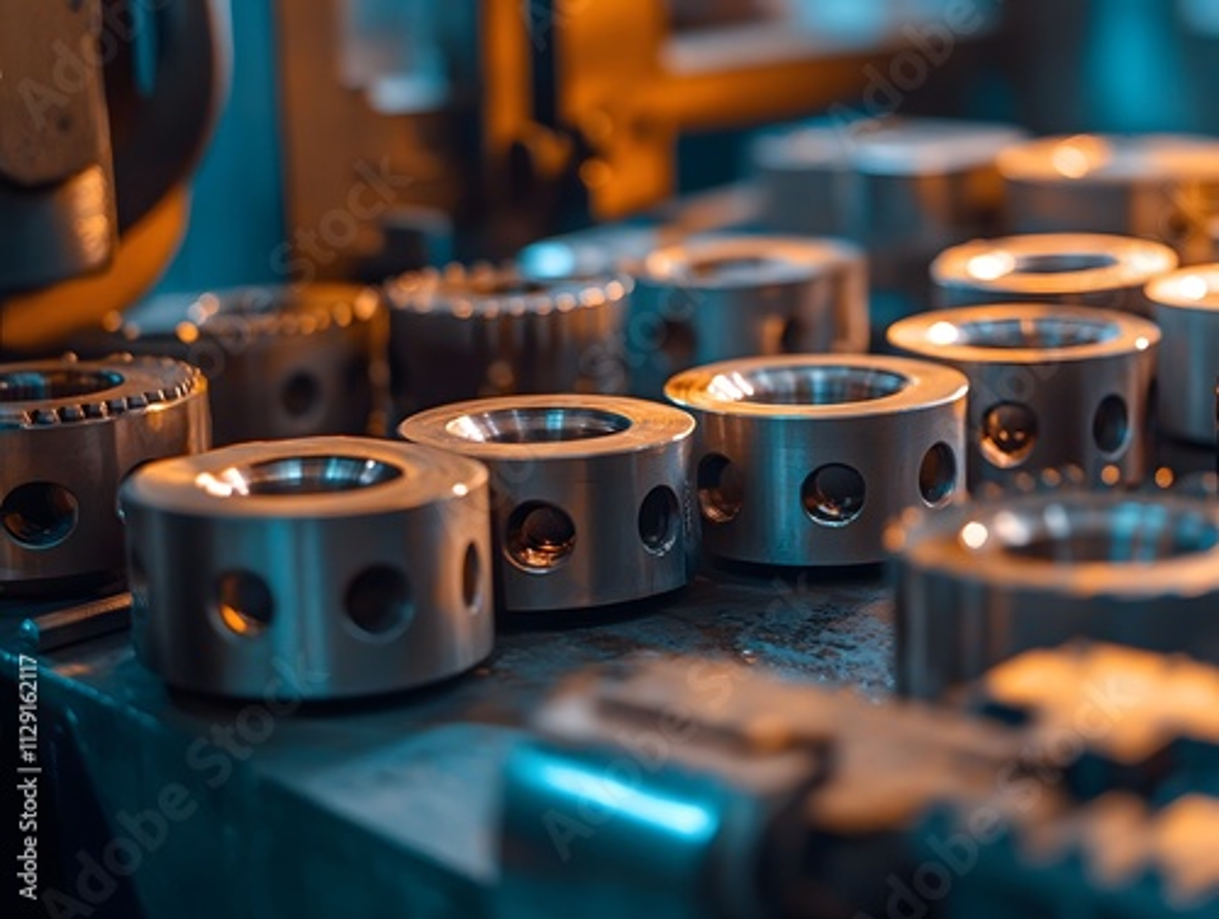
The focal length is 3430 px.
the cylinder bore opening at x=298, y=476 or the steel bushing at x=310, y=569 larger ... The steel bushing.
